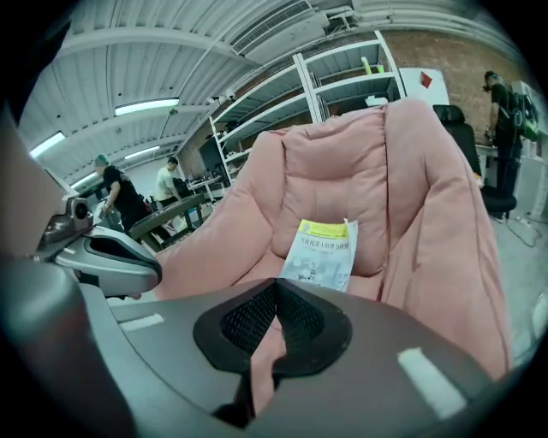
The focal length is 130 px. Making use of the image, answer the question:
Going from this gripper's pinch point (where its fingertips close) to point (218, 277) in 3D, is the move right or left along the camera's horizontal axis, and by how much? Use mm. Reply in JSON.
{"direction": "left", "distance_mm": 142}

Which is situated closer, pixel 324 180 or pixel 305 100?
pixel 324 180

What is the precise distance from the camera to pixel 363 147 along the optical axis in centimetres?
30.5

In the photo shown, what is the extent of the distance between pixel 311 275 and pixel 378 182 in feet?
1.01

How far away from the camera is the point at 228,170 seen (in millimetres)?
2457

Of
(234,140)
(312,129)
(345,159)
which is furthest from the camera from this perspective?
(234,140)

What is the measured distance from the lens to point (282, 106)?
1399 millimetres

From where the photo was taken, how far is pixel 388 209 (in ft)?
0.88

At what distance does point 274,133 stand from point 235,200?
351mm

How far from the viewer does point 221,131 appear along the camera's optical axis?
225.7cm

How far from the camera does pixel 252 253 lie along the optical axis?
1.277 ft

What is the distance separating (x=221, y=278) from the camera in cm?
31.0

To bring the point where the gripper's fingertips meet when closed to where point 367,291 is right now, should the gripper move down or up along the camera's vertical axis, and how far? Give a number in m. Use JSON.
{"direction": "down", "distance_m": 0.112}

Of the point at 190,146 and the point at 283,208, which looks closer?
the point at 283,208

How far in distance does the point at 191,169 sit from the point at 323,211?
6149mm

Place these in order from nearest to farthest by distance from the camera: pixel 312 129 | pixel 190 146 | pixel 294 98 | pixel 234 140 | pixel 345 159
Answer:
pixel 345 159 → pixel 312 129 → pixel 294 98 → pixel 234 140 → pixel 190 146

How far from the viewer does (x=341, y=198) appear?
0.36m

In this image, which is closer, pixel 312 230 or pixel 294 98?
pixel 312 230

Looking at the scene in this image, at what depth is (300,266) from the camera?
1.136ft

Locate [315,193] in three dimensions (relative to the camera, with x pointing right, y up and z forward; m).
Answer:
(0.132, 0.076, 0.417)

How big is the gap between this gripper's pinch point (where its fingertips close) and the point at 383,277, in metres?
0.30

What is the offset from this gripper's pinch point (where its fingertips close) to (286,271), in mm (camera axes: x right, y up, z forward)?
(38, -105, 248)

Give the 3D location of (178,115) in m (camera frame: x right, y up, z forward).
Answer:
(-2.771, 2.906, 2.622)

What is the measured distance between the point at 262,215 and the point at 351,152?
347mm

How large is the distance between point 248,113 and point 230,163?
1.14 meters

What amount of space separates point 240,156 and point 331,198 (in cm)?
230.7

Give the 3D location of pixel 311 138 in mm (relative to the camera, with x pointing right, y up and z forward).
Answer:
(122, 269, 398)
